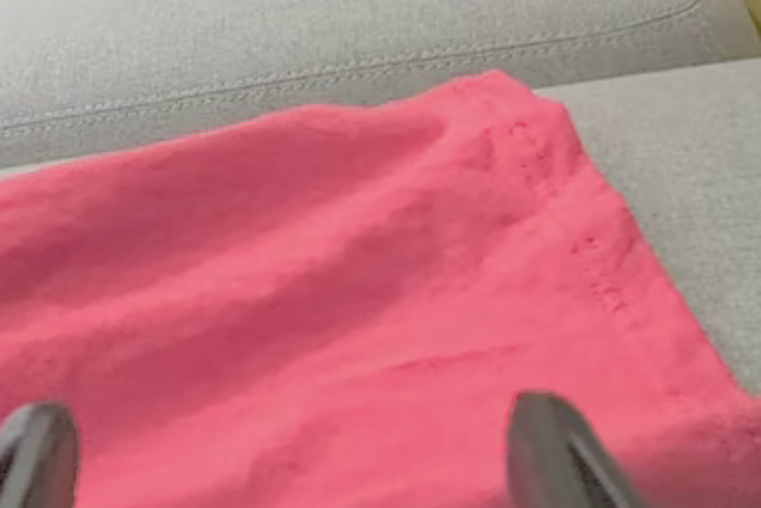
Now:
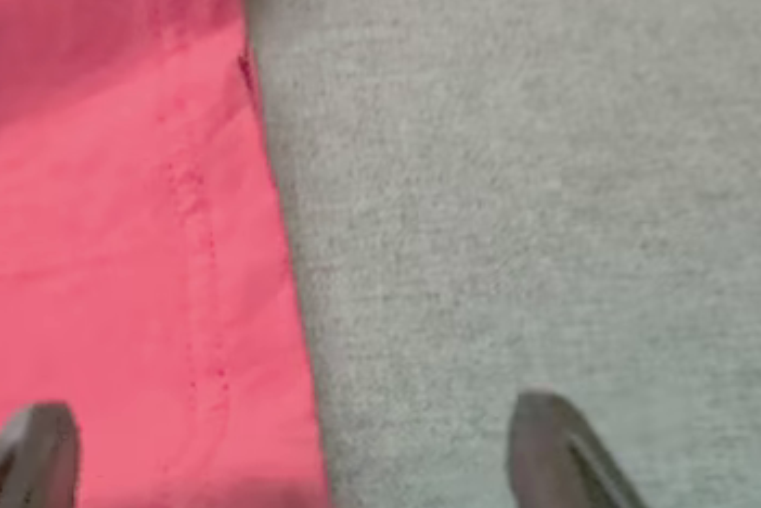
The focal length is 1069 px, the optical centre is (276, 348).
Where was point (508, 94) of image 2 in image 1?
[745, 298]
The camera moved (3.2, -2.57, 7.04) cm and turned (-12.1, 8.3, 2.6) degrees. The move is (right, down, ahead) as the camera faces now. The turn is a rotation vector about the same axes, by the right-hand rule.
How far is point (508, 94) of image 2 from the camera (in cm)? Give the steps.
Same point in image 1: (745, 298)
Lens distortion: small
Corrected for the turn = (745, 298) rotated by (12.1, -8.3, -2.6) degrees = (574, 57)
Disparity in x = 574 - 508 = 66 px
Pixels from centre = 574 - 276 = 298 px
Depth = (focal length · move right - pixels from centre · move ahead) / disparity = (1069 · 3.2 - 298 · 7.04) / 66 = (3420.8 - 2097.92) / 66 = 1322.88 / 66 = 20.0 cm
